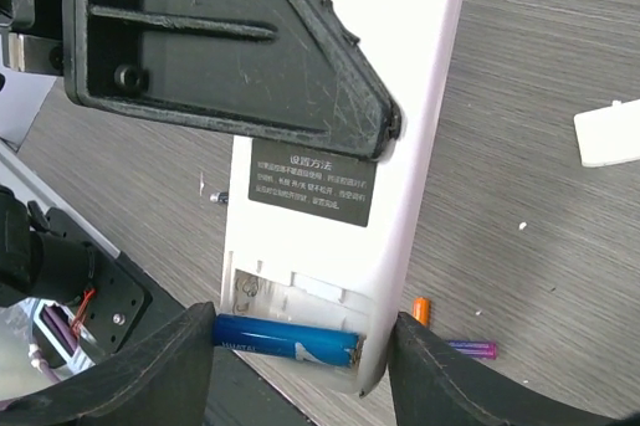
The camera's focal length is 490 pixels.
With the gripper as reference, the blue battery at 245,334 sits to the left.
